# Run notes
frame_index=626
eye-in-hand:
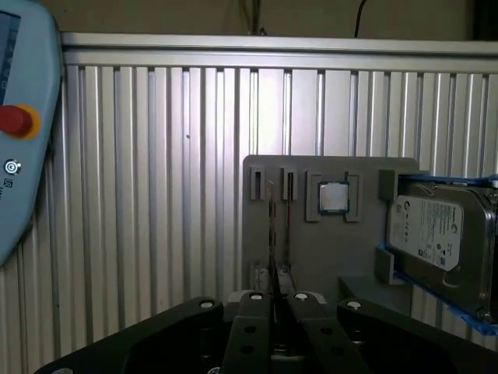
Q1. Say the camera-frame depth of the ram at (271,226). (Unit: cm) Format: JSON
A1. {"answer_cm": 36}

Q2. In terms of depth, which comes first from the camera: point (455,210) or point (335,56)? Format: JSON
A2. {"answer": "point (455,210)"}

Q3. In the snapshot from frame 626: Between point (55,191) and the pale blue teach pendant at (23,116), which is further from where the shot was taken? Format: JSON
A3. {"answer": "point (55,191)"}

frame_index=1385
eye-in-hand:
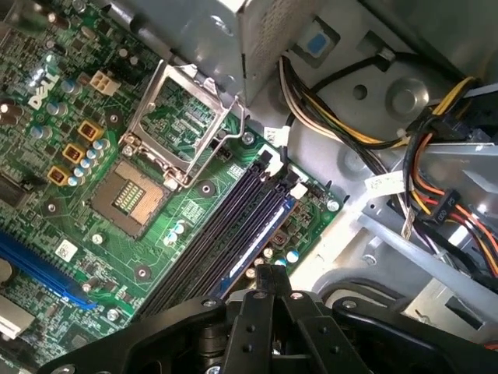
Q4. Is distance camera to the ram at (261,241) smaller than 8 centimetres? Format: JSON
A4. {"answer": false}

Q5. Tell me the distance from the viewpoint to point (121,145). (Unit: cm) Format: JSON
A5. {"answer_cm": 20}

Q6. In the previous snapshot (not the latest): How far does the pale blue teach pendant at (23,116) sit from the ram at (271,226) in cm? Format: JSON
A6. {"answer_cm": 28}

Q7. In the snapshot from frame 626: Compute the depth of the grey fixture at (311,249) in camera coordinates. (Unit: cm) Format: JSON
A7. {"answer_cm": 36}

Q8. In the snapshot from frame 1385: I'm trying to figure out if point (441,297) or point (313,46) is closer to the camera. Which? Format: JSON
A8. {"answer": "point (441,297)"}

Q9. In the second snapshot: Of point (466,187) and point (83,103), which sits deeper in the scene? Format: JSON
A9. {"answer": "point (83,103)"}

